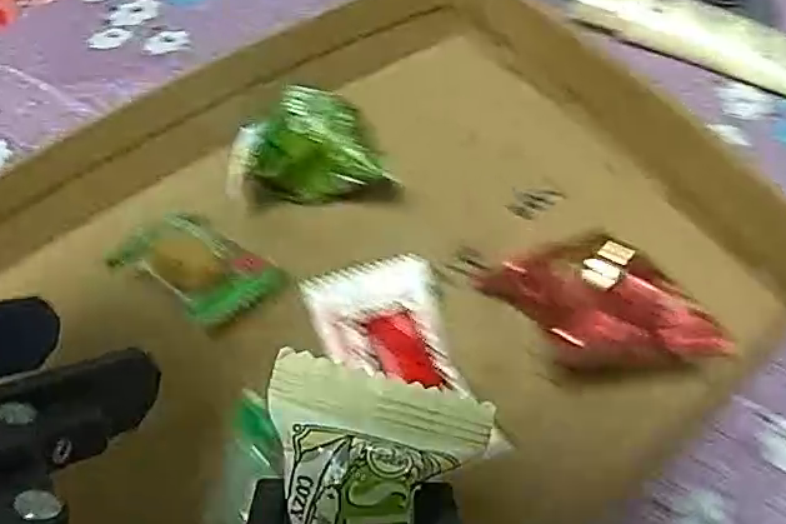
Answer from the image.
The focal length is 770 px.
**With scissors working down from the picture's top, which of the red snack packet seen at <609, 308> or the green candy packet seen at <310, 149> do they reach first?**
the green candy packet

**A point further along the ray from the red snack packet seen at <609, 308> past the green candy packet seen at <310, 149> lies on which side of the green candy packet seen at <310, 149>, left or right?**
left

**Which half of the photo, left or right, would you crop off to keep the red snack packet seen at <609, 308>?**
left

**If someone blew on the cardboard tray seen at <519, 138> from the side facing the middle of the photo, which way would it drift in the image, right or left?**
right

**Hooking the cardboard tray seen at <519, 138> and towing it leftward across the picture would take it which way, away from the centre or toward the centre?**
toward the centre

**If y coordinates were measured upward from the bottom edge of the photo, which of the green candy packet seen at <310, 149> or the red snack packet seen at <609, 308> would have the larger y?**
the green candy packet

